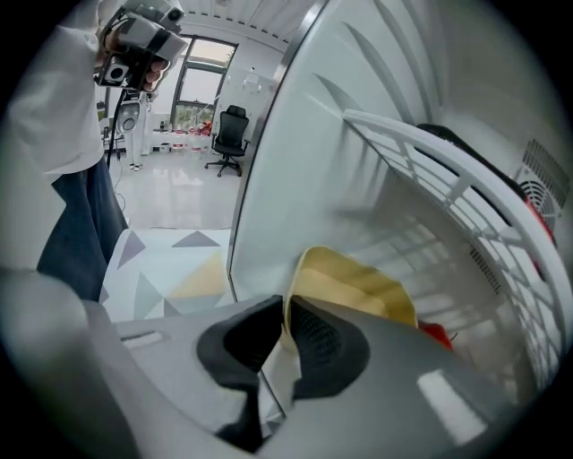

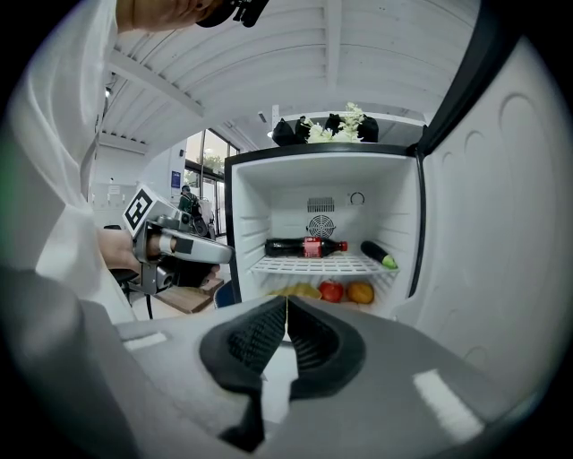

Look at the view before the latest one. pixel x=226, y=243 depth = 23.7 cm
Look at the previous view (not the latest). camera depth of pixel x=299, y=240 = 14.2 cm
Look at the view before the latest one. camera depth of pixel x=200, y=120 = 174.0 cm
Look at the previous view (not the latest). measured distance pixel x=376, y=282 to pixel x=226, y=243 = 24.4 cm
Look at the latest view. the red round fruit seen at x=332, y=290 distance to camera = 39.5 cm
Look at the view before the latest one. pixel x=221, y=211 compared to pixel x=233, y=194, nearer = Pixel x=221, y=211
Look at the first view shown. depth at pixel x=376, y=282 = 14.5 cm
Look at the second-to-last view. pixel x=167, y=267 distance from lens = 15.8 cm
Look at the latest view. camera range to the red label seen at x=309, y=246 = 37.2 cm
